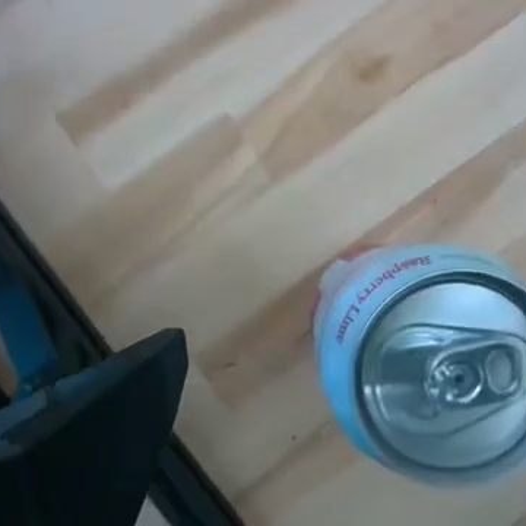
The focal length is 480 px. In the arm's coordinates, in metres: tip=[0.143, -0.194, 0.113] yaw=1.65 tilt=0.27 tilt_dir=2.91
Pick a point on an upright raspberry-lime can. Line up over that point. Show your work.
Upright raspberry-lime can: pixel (439, 358)
Where the gripper would land: (351, 335)
Offset right in the picture ≈ 0.023 m
Offset up in the picture ≈ -0.006 m
Picture right, in the arm's axes = (cos(yaw), sin(yaw)) = (cos(1.65), sin(1.65)) = (-0.079, 0.997)
Picture up, in the arm's axes = (-sin(yaw), cos(yaw)) = (-0.997, -0.079)
Move = offset right × picture right + offset up × picture up = 0.023 × (-0.079, 0.997) + (-0.006) × (-0.997, -0.079) = (0.004, 0.023) m
Target = tip + move = (0.143, -0.194) + (0.004, 0.023) = (0.147, -0.171) m
Distance to move = √(0.004² + 0.023²) = 0.023 m
Already lined up (within 0.02 m)? 0.023 ≥ 0.02, so no
